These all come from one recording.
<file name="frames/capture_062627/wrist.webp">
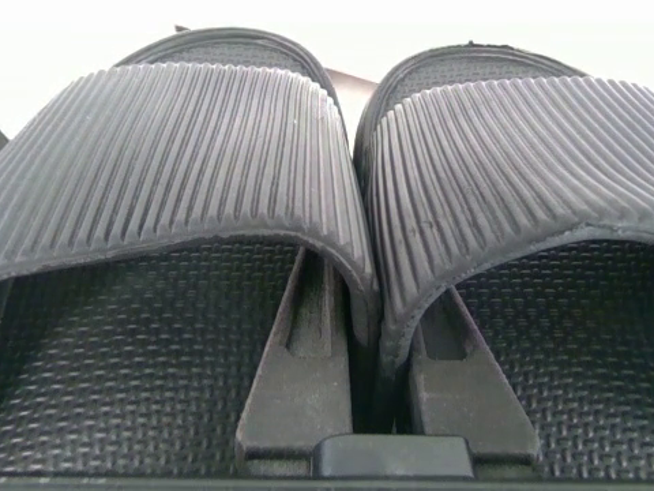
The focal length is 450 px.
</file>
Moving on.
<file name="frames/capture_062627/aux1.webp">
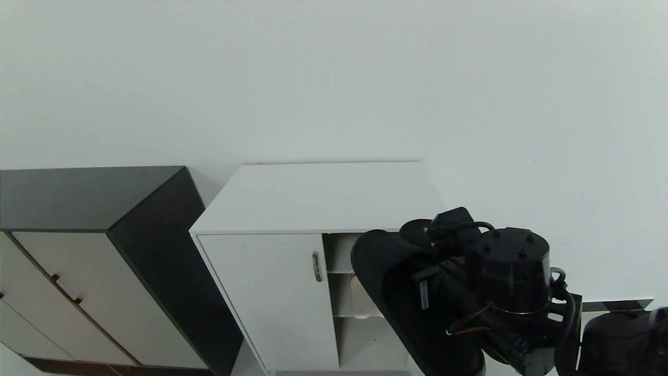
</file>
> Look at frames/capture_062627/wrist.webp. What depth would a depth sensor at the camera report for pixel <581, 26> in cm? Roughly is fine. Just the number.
40
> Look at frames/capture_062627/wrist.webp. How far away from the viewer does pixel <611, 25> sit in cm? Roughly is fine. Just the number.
39
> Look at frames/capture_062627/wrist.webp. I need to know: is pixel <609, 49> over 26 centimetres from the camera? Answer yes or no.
yes
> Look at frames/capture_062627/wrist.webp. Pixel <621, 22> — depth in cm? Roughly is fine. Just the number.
39
